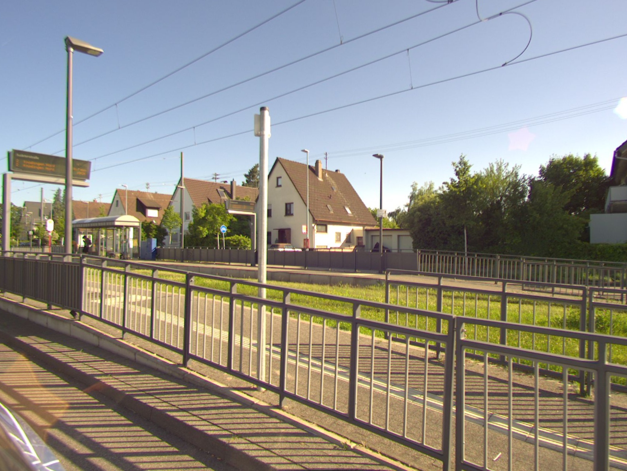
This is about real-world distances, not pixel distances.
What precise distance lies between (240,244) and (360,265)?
21638 mm

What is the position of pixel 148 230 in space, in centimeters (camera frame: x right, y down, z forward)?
(-2080, -55, 5024)

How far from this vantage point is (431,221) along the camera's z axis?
24.5m

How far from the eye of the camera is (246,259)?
2103 centimetres

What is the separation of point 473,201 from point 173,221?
28462 mm

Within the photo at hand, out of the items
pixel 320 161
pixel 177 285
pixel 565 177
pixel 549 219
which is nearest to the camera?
pixel 177 285

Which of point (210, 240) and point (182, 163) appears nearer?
point (210, 240)

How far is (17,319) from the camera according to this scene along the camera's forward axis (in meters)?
7.31

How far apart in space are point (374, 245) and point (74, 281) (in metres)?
32.5

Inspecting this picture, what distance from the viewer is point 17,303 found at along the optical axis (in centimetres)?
783

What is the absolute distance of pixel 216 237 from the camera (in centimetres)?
3307

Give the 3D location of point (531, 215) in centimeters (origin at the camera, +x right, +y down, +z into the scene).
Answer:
(1121, -98, 1969)

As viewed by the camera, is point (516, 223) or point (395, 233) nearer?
point (516, 223)

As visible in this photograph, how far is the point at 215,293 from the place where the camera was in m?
11.0

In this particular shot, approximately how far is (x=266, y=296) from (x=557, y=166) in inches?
1464

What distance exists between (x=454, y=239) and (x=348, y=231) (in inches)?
754

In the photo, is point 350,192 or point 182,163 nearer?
point 182,163

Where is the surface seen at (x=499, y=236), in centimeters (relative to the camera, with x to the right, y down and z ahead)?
(1058, 7, 2176)

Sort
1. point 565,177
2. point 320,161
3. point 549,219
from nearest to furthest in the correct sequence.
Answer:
point 549,219, point 565,177, point 320,161

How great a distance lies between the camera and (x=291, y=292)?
11.1 meters

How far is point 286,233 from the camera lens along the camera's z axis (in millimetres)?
38549

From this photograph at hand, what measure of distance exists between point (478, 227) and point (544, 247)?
13.1 feet

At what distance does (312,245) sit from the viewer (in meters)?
37.1
